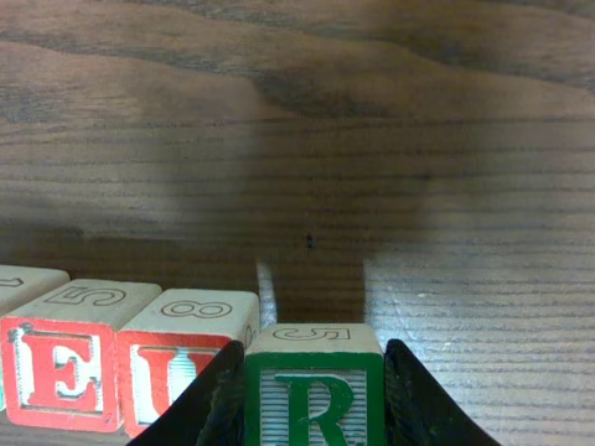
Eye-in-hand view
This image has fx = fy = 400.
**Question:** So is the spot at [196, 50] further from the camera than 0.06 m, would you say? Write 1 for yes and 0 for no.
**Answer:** 1

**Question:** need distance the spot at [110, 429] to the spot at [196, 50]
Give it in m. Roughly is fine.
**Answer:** 0.10

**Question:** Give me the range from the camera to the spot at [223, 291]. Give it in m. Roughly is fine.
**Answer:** 0.12

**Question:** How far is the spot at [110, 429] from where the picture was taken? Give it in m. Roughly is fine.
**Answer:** 0.10

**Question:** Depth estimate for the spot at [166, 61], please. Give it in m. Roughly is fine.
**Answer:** 0.12

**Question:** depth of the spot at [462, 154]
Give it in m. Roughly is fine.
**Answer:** 0.11

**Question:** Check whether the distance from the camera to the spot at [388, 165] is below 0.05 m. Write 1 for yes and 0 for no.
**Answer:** 0

